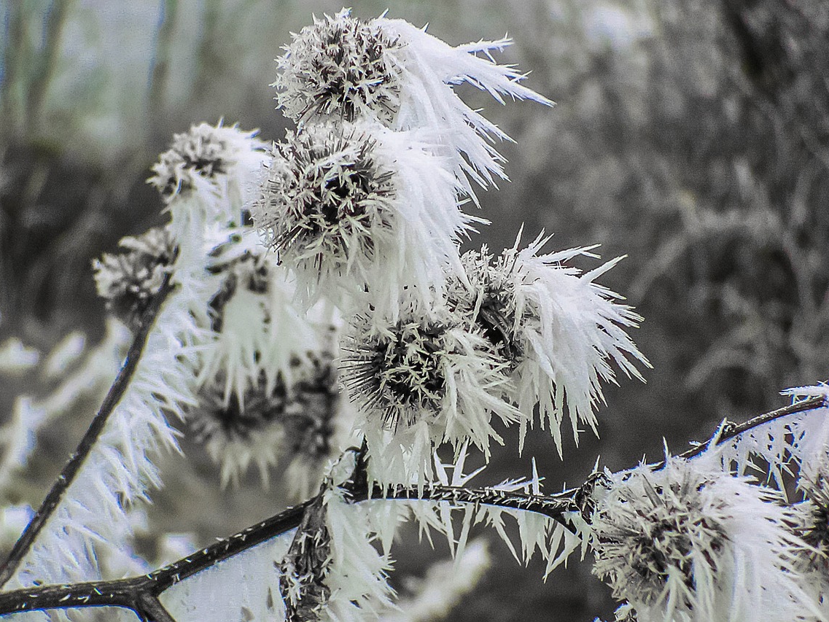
[request] Quick one: is the frosted seed head near column 325, row 198 under 40 millimetres wide? Return a boolean.
[reply] True
[request] Looking at this photo, what's the depth of the thorny stem near column 278, row 523, in millimeters?
[reply] 181 millimetres.
[request] What's the depth of the frosted seed head near column 325, row 198 in this frame, in millimeters?
[reply] 147 millimetres.
